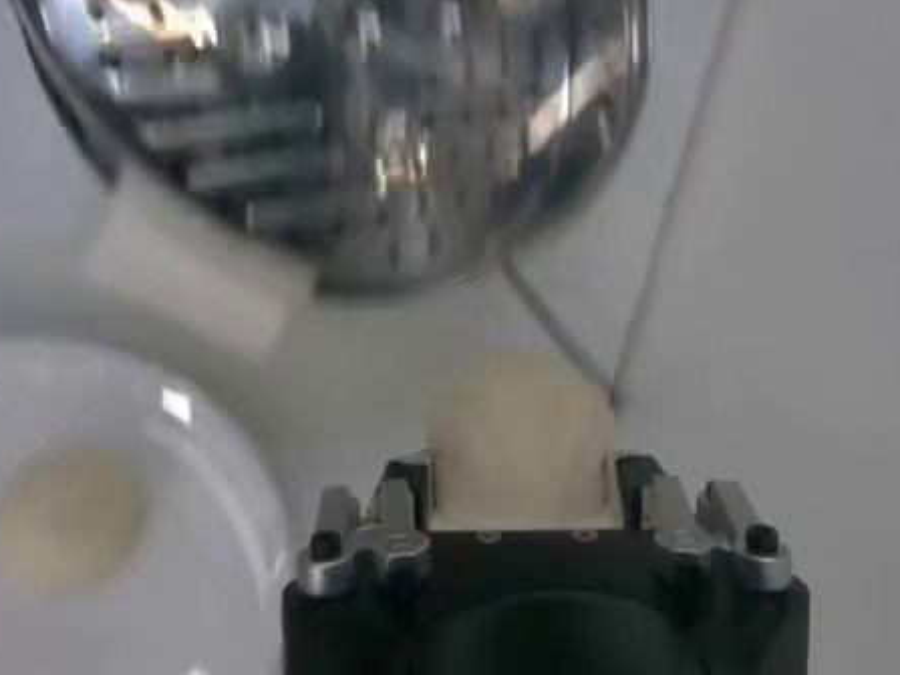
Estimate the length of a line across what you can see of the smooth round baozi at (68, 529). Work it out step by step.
True span ~ 8.9 cm
Edges: (68, 446), (68, 591)
Apparent span = 591 - 446 = 145 px
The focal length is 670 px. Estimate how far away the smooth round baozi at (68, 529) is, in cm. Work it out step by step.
Depth = focal length * true span / apparent span = 670 * 8.9 / 145 = 41.1 cm
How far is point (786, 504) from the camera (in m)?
0.672
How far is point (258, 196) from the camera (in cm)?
33.6
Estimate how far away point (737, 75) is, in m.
0.675
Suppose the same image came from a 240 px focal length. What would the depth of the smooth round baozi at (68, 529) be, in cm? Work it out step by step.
Depth = focal length * true span / apparent span = 240 * 8.9 / 145 = 14.7 cm
